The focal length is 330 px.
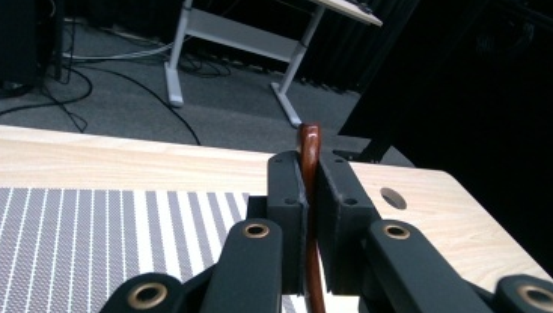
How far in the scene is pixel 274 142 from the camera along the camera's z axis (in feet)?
5.83

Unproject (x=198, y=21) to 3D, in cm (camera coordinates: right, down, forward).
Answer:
(-43.0, -74.1, 179.0)

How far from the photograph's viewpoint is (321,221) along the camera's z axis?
3.59 inches

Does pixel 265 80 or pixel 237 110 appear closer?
pixel 237 110

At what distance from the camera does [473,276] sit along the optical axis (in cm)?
46.6

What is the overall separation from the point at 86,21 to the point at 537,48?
2280 mm

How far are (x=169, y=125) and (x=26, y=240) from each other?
1324mm

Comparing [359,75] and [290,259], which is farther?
[359,75]

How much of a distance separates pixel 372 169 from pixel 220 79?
65.82 inches

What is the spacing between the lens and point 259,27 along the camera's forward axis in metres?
2.09

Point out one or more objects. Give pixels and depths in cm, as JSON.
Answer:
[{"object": "thin spoon handle", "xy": [311, 173], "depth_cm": 9.9}]

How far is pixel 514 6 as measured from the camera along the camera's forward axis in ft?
4.36

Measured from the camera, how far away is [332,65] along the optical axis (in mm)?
2584

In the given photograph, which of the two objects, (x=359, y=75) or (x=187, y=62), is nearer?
(x=187, y=62)

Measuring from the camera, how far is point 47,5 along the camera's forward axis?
124.2cm

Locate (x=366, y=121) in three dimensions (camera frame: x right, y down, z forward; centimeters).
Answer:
(47.8, -18.7, 173.0)

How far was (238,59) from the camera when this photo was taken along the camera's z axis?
2.37 metres

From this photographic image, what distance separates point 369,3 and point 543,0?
1.20 meters
